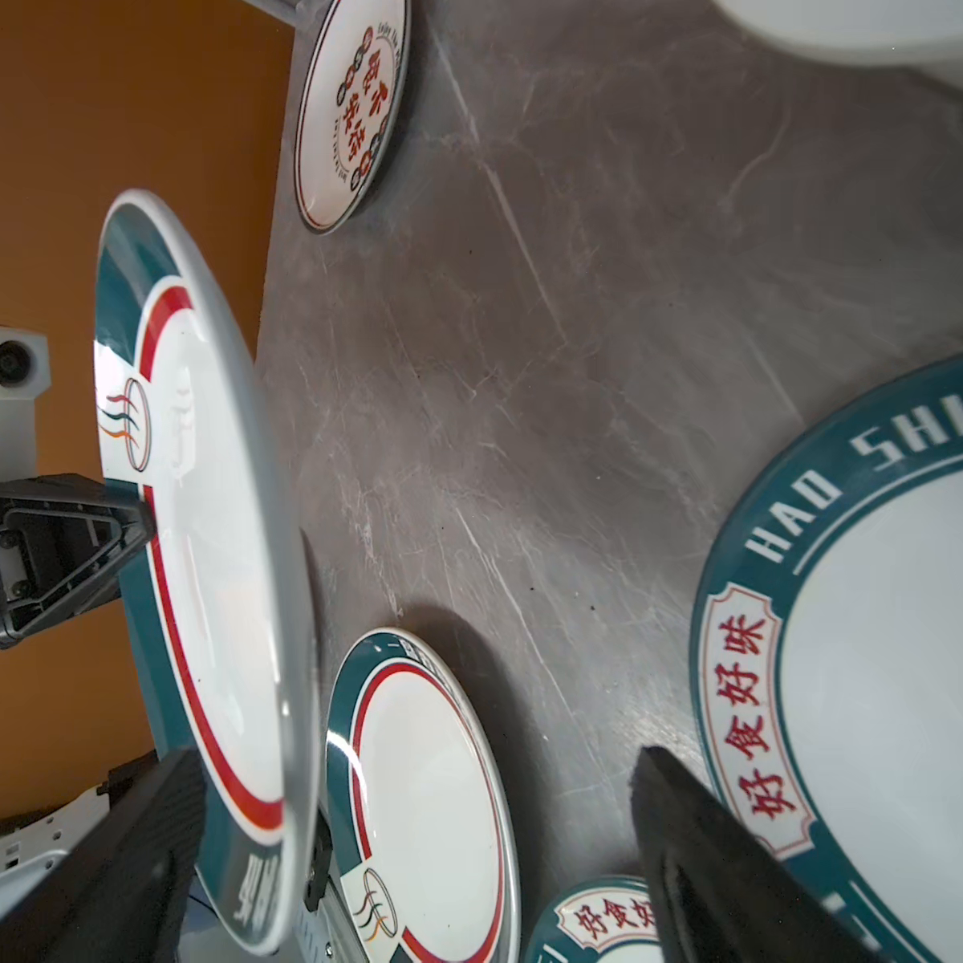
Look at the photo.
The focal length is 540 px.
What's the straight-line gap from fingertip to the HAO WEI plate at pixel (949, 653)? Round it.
15cm
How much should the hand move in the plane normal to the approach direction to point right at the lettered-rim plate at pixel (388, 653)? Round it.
left 2cm / down 18cm
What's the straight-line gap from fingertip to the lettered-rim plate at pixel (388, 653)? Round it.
27cm
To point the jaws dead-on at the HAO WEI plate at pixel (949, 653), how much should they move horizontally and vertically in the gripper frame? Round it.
right 15cm / down 2cm
